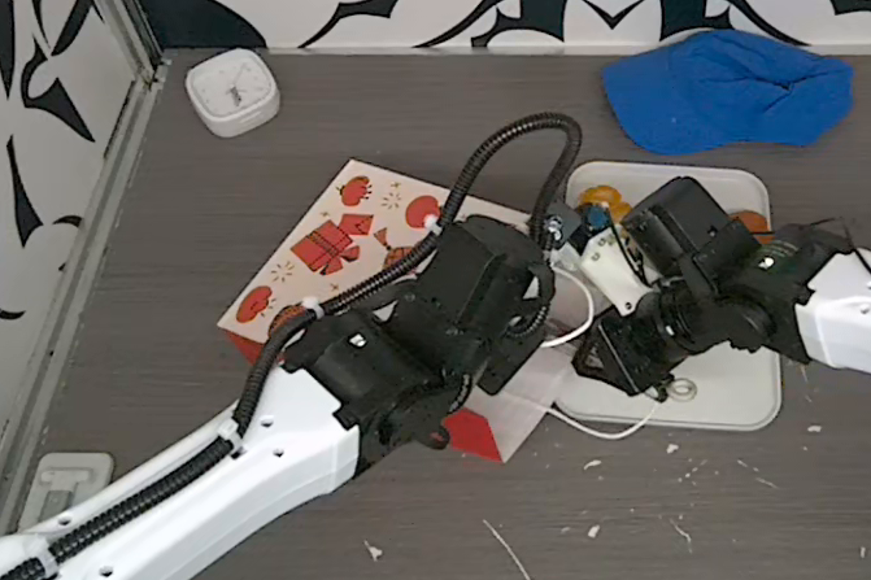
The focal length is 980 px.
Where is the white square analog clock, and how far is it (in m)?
(235, 94), 1.143 m
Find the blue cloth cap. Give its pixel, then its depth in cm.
(728, 92), 114.0 cm
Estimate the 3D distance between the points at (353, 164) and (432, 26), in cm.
31.6
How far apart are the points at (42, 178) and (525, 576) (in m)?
0.628
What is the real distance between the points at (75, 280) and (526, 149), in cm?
73.8
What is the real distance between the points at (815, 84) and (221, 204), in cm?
70.3
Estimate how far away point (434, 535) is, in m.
0.863
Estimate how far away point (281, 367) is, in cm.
54.4
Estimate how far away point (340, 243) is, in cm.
91.3
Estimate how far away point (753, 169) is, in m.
1.110
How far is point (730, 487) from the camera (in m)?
0.890
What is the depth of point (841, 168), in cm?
112.2
